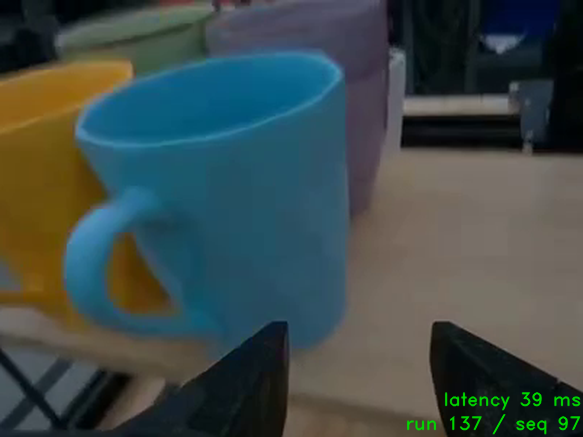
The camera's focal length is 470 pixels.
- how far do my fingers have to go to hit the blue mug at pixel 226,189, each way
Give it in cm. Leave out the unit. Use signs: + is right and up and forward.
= (-3.7, +3.1, +3.3)
